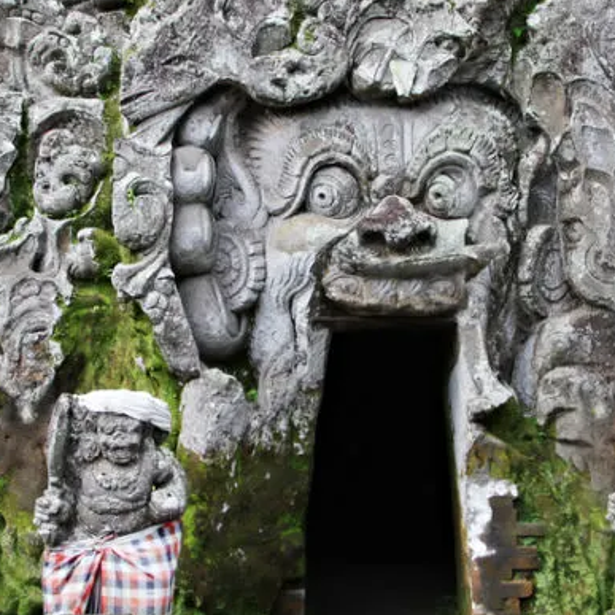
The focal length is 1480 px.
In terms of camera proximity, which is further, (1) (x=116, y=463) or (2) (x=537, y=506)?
(2) (x=537, y=506)

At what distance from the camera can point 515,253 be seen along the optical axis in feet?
28.5

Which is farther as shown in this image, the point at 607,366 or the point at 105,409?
the point at 607,366

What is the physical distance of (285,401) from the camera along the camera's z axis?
8402mm

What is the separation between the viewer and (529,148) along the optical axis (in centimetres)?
882

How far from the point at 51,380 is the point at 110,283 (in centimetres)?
64

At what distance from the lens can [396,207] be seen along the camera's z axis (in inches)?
329

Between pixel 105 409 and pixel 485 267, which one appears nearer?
pixel 105 409

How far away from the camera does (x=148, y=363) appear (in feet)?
27.2

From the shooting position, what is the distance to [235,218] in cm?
863

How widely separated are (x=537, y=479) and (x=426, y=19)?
2.71 m

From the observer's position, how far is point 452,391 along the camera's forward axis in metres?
8.75

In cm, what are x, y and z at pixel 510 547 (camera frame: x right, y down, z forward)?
(115, 136, 836)

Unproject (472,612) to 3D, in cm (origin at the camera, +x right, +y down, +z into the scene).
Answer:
(93, 171, 831)

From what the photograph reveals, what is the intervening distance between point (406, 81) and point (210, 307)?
170 cm

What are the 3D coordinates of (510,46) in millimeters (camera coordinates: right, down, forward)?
(1201, -1538, 8746)

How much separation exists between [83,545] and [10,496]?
1.47 meters

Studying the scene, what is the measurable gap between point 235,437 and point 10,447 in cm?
126

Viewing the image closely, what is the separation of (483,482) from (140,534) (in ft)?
7.50

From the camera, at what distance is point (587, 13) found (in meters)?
8.66

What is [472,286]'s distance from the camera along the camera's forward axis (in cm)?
844
